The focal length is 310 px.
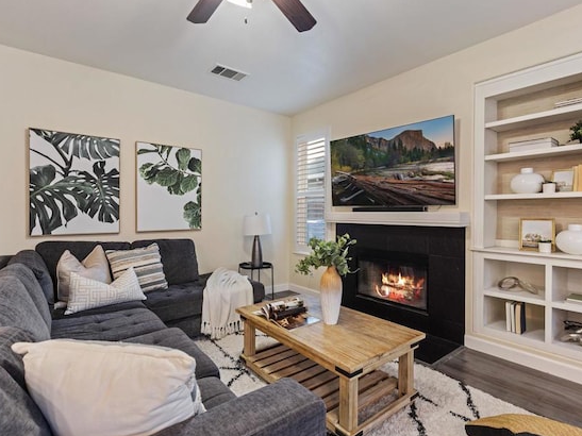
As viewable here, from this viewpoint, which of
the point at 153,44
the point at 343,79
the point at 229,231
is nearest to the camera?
the point at 153,44

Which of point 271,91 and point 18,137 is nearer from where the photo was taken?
point 18,137

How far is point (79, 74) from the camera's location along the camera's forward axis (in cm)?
304

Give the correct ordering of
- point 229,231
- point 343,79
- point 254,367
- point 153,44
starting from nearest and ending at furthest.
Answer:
point 254,367, point 153,44, point 343,79, point 229,231

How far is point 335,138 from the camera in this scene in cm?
414

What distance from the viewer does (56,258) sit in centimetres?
268

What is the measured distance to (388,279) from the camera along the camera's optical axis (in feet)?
11.6

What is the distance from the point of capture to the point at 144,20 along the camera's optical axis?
234 cm

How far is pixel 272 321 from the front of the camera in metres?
2.17

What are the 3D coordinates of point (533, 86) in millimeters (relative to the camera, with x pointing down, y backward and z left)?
(-1036, -2534, -1904)

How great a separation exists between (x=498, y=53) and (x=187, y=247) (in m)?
3.43

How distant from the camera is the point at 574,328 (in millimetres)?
2503

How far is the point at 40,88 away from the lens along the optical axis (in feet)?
9.36

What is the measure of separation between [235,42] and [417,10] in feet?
4.73

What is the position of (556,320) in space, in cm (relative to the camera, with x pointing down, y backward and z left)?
(78, -250, -203)

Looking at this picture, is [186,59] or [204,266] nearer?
[186,59]

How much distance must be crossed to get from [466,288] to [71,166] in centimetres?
390

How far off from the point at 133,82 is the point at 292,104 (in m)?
1.96

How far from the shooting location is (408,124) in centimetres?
317

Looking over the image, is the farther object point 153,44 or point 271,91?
point 271,91

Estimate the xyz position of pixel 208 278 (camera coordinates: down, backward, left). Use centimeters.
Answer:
(66, -344, 92)

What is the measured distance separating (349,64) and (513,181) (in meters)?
1.81

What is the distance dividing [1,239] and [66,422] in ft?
9.13
